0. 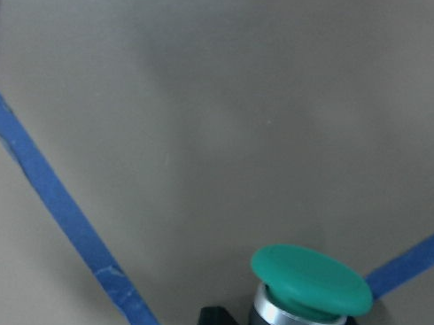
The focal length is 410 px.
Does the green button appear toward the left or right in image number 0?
Right
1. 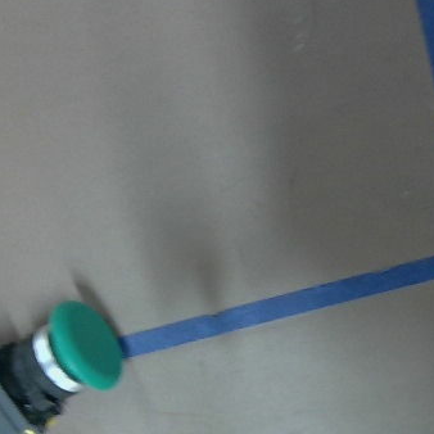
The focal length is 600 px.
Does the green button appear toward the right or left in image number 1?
Left
